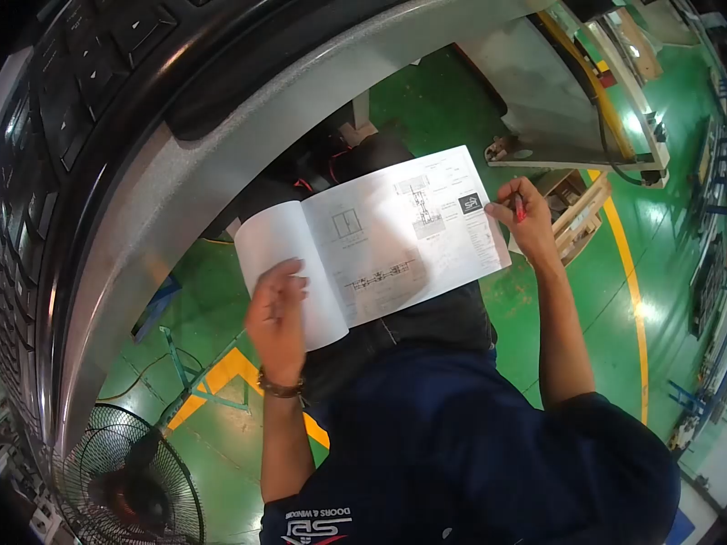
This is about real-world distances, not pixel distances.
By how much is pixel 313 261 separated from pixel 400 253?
0.420 ft

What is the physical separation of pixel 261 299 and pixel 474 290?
340 mm

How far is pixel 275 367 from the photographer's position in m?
0.31

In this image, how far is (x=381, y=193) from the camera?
40.9 centimetres

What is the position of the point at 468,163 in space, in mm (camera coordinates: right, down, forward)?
(168, -179, 408)

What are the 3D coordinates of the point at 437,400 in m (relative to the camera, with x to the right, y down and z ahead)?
(0.080, 0.141, 0.277)

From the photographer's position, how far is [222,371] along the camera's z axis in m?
1.26

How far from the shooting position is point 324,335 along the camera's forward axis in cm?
38.7

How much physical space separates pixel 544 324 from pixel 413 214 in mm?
264

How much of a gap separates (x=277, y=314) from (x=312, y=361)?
0.574 ft

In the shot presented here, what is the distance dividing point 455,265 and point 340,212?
194 millimetres

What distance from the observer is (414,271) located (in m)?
0.42

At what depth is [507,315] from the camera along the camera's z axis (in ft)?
3.94

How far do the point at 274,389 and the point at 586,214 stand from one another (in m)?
1.33

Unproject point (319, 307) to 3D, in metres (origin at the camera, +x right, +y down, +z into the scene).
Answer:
(-0.062, 0.049, 0.392)

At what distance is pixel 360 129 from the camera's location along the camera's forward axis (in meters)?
0.90

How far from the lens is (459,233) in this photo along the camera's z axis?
0.42 meters

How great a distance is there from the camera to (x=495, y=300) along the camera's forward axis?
3.991 feet
